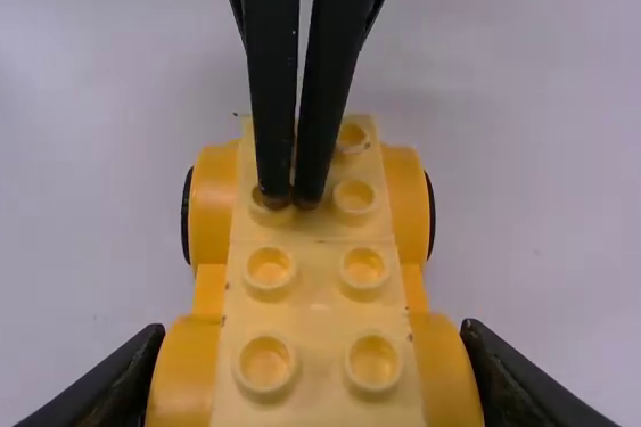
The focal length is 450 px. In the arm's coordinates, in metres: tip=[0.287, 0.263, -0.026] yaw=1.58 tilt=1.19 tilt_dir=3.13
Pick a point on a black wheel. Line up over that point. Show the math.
Black wheel: pixel (186, 200)
Where the gripper would land: (315, 347)
Error right in the image ~ -0.032 m
Error up in the image ~ 0.031 m
Image right, in the arm's axes = (cos(yaw), sin(yaw)) = (cos(1.58), sin(1.58)) = (-0.009, 1.000)
Image up, in the arm's axes = (-sin(yaw), cos(yaw)) = (-1.000, -0.009)
Move = error right * image right + error up * image up = -0.032 * (-0.009, 1.000) + 0.031 * (-1.000, -0.009) = (-0.031, -0.032) m
New position = tip + move = (0.287, 0.263) + (-0.031, -0.032) = (0.256, 0.231) m
Length of the move = sqrt((-0.031)**2 + (-0.032)**2) = 0.045 m
Lined up before moving (within 0.02 m)? 0.045 >= 0.02, so no
